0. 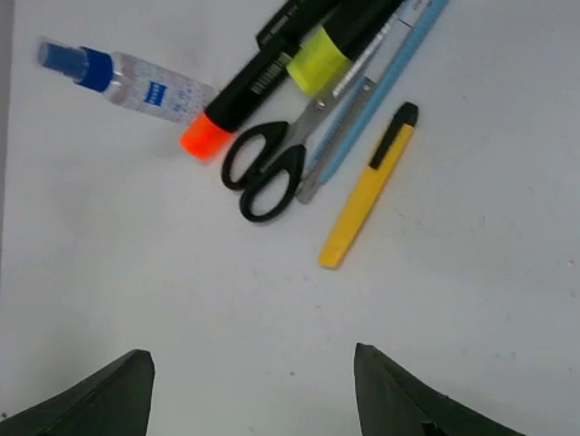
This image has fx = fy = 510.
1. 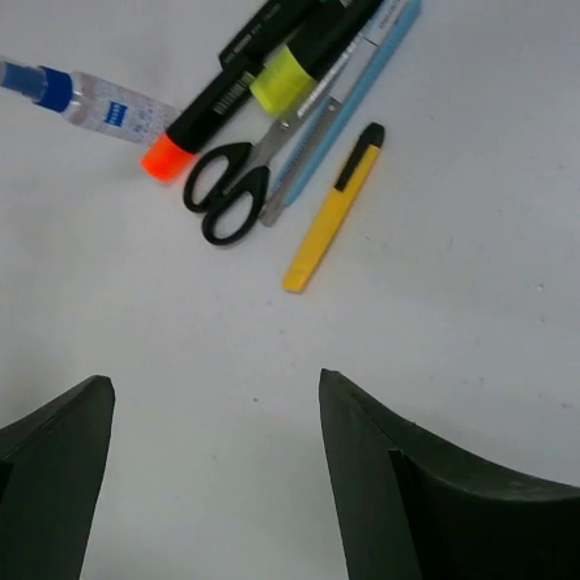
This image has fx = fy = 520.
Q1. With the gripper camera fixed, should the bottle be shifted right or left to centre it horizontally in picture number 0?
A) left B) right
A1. B) right

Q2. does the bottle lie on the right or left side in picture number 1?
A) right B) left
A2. B) left

